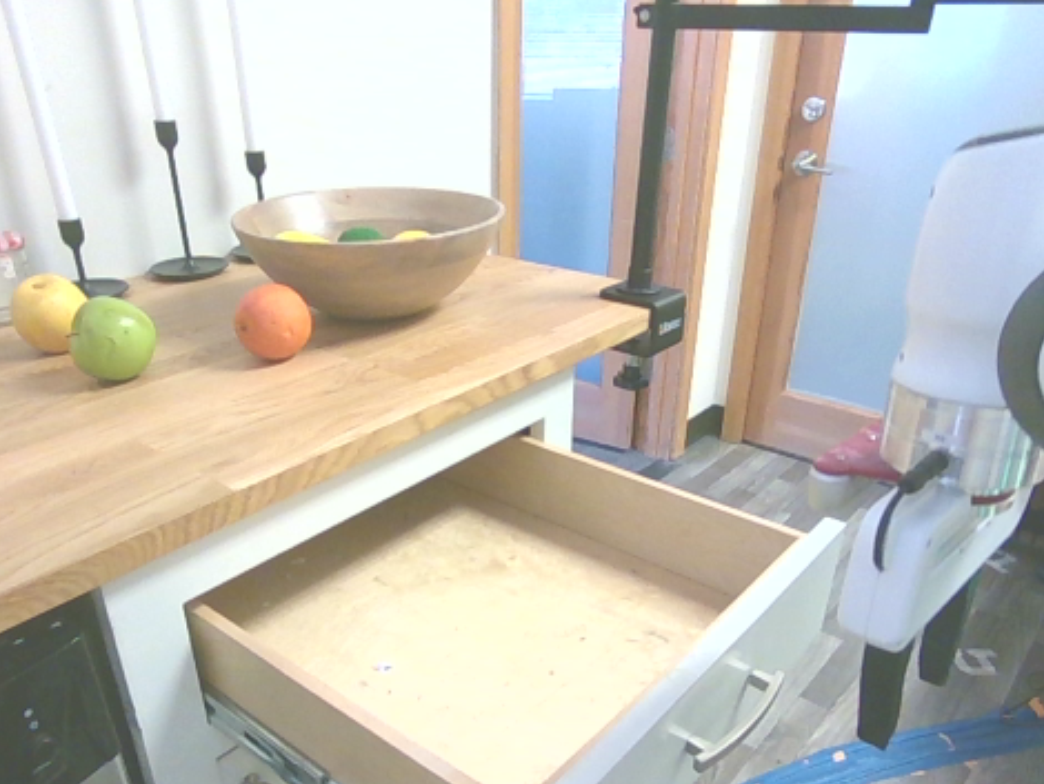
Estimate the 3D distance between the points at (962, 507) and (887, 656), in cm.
9.8
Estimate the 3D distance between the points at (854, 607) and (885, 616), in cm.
1.6
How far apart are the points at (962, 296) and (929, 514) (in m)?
0.109
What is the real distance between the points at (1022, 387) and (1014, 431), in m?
0.097
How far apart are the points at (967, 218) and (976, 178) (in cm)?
1.8
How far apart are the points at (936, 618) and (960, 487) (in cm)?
15.1
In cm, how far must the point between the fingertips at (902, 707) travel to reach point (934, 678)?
4.1
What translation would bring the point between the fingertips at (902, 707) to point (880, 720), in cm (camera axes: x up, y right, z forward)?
0.2, -3.4, -4.2
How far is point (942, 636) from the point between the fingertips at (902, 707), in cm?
5.5
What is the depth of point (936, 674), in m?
0.586
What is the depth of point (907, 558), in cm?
43.7
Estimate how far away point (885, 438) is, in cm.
49.4
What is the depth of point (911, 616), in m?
0.446
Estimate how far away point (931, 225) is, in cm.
44.1
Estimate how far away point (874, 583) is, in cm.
45.0
